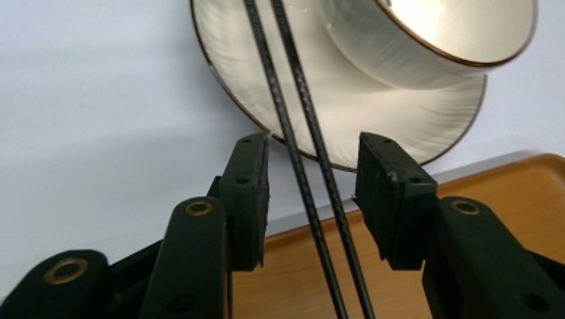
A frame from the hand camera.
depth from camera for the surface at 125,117 Approx. 0.156m
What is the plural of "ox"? Oxen
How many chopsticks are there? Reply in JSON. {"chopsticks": 2}
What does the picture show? A black two-fingered gripper is positioned around a pair of thin dark chopsticks that lie across a white plate and a brown tray, with a white bowl or cup on the plate.
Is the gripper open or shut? Open
